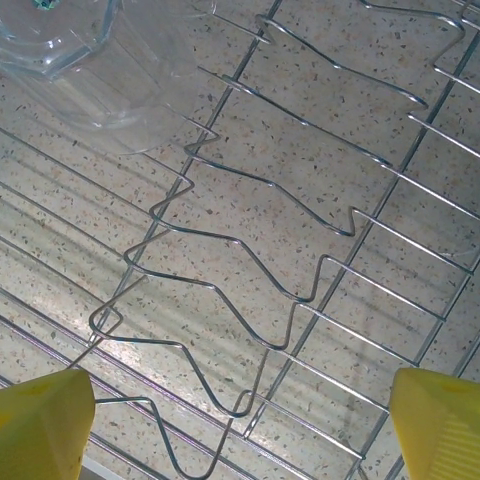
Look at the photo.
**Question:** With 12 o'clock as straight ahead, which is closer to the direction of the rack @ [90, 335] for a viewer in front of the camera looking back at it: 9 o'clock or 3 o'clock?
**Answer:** 3 o'clock

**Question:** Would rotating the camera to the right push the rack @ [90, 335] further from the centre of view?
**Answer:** yes

